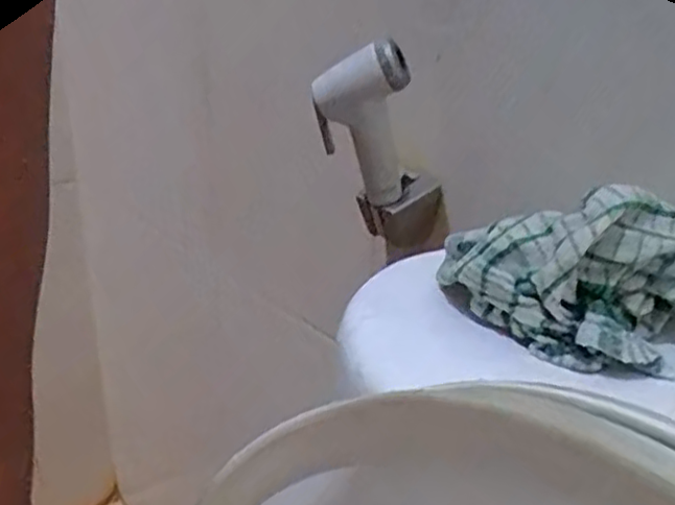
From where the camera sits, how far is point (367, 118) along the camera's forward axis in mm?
453

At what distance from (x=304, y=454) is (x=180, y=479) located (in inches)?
39.28

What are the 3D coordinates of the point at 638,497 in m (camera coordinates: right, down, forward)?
(0.061, 0.050, 0.146)

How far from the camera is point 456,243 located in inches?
13.19

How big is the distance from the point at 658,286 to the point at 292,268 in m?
0.436

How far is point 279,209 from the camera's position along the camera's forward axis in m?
0.673

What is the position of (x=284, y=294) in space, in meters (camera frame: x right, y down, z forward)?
(-0.051, 0.041, 0.692)

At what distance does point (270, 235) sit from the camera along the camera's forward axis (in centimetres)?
70.1

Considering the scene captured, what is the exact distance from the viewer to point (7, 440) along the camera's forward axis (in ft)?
0.935

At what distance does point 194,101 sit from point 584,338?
0.566 metres

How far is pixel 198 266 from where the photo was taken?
0.817m

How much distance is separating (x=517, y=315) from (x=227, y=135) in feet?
1.625

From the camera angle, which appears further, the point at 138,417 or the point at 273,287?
the point at 138,417

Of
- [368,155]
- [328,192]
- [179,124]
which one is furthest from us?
[179,124]

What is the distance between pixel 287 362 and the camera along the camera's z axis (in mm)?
713

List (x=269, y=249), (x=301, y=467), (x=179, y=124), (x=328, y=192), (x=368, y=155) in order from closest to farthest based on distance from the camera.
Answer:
(x=301, y=467)
(x=368, y=155)
(x=328, y=192)
(x=269, y=249)
(x=179, y=124)

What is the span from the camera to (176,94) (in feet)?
2.531

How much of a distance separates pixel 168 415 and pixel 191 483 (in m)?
0.115

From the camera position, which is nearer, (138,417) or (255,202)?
(255,202)

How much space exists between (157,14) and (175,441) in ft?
2.284

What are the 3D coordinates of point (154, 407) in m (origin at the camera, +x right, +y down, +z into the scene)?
(-0.303, 0.257, 1.189)

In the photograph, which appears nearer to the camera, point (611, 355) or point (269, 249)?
point (611, 355)

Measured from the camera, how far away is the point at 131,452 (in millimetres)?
1226
